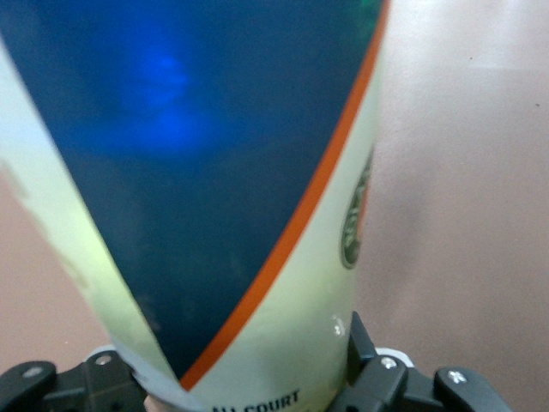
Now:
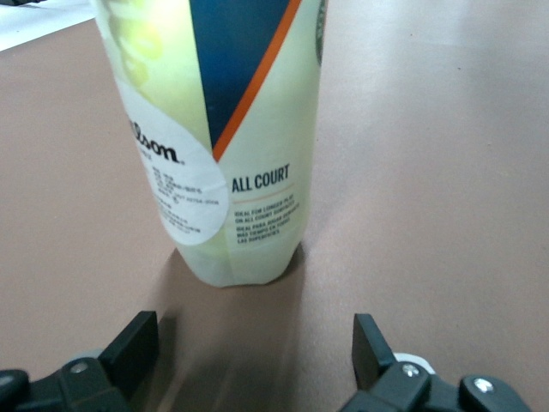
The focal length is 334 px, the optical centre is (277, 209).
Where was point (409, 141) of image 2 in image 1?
[482, 223]
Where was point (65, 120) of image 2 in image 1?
hidden
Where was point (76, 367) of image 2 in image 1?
on the gripper
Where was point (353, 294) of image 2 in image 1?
out of view
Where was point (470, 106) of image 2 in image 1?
out of view
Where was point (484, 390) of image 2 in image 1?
on the gripper
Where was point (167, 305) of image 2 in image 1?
out of view
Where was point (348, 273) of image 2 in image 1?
out of view
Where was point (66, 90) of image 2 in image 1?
hidden
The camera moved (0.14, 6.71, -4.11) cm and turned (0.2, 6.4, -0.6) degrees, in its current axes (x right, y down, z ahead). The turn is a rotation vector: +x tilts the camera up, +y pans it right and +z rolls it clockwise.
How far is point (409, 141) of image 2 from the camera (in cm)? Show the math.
Match in image 1: (482, 223)
Lens distortion: small
Without the rotation = (482, 223) rotated by (-0.2, -6.4, 0.6) degrees = (434, 225)
Parallax in y = 225 - 141 = 84 px
Pixels from centre = 225 - 209 = 16 px
Depth = (focal length * move down - pixels from centre * move ahead) / parallax = (334 * 6.71 - 16 * (-4.11)) / 84 = (2241.14 - (-65.76)) / 84 = 2306.9 / 84 = 27.5 cm
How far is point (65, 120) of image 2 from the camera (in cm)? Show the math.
Match in image 1: hidden, so can't triangulate
Estimated depth: about 29.6 cm
